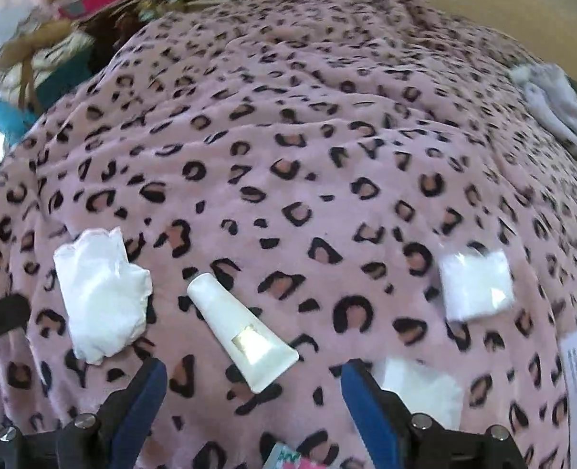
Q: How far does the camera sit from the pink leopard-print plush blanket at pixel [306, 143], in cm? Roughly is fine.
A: 35cm.
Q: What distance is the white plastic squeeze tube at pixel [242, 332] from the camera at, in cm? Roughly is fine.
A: 22cm.
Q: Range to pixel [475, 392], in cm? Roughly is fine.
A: 20cm.
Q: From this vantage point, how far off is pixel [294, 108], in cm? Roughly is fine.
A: 38cm.
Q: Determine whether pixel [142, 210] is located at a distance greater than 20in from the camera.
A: No.
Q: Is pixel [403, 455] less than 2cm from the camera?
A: No.
